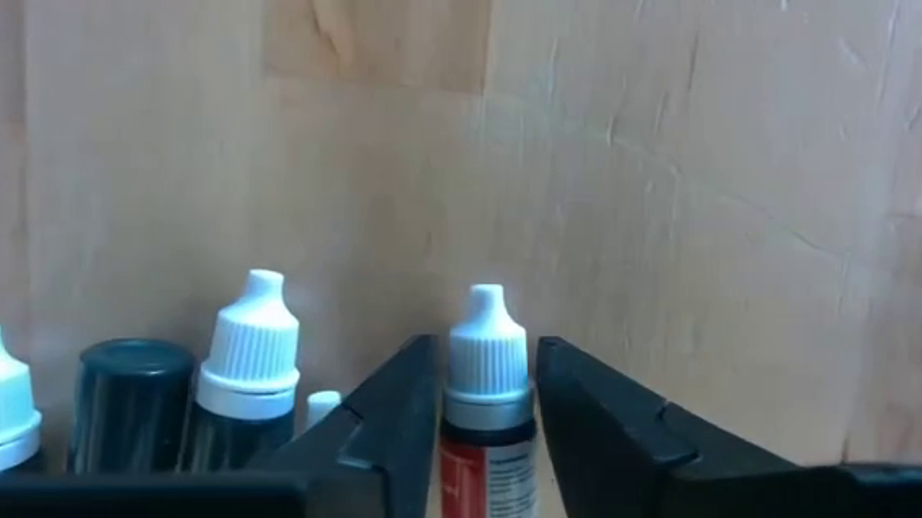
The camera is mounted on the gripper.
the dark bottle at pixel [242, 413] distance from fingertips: 5.0 cm
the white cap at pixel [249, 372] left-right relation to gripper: Left
